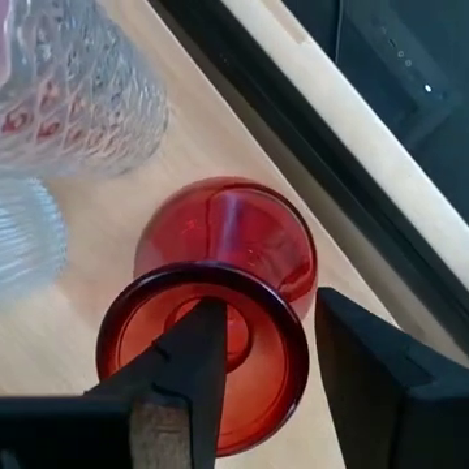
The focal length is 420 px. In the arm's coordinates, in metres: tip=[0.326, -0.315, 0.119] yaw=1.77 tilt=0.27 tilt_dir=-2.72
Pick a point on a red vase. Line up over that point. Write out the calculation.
Red vase: pixel (226, 248)
Going straight down, the gripper lands at: (272, 307)
Offset right in the image ~ -0.012 m
Offset up in the image ~ 0.015 m
Image right, in the arm's axes = (cos(yaw), sin(yaw)) = (cos(1.77), sin(1.77)) = (-0.198, 0.980)
Image up, in the arm's axes = (-sin(yaw), cos(yaw)) = (-0.980, -0.198)
Move = offset right * image right + offset up * image up = -0.012 * (-0.198, 0.980) + 0.015 * (-0.980, -0.198) = (-0.012, -0.015) m
Goal = tip + move = (0.326, -0.315) + (-0.012, -0.015) = (0.314, -0.330) m
Length of the move = sqrt((-0.012)**2 + (-0.015)**2) = 0.019 m
Lined up to begin with (within 0.02 m)? 0.019 < 0.02, so yes
